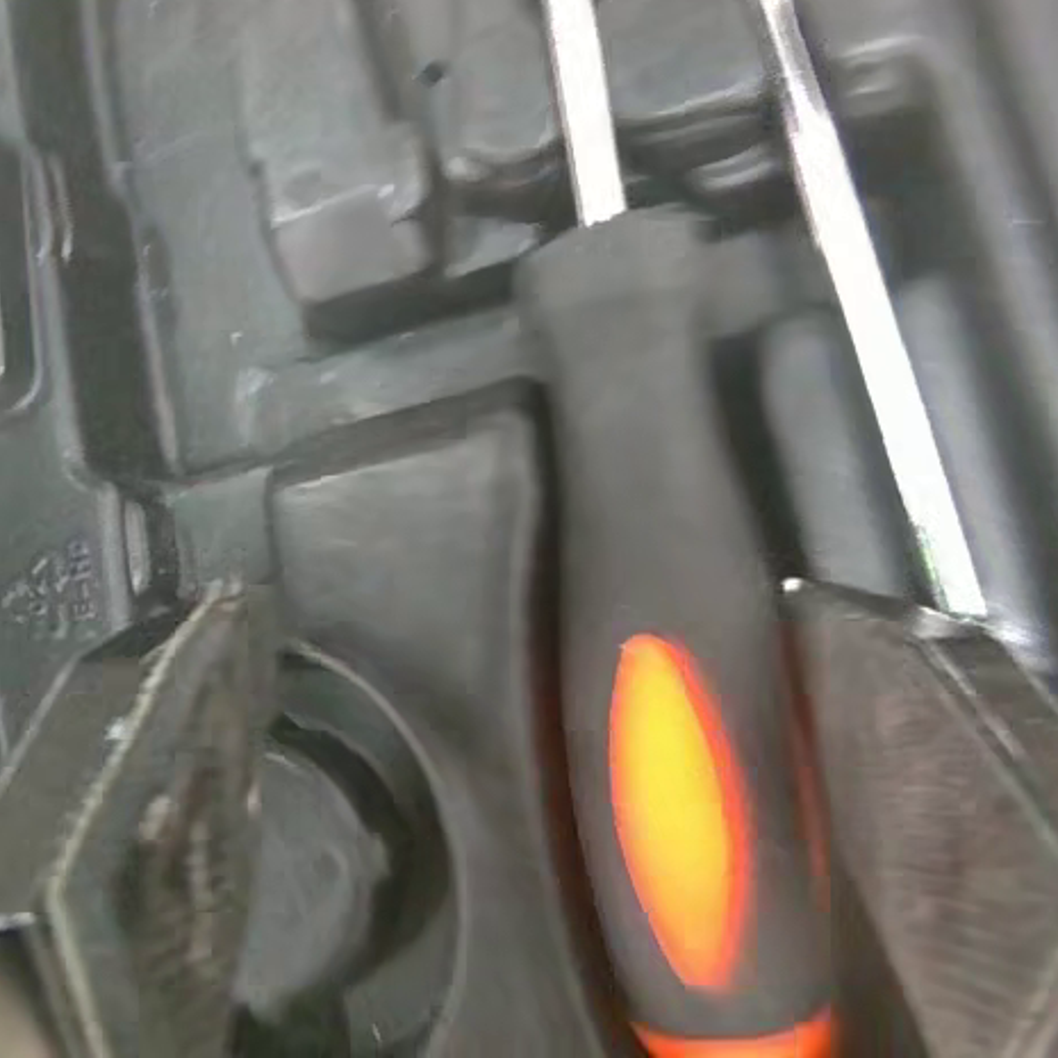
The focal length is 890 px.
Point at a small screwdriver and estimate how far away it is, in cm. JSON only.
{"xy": [676, 711], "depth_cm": 8.9}
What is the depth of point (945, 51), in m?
0.10
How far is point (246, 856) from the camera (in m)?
0.09
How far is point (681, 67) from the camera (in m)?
0.11
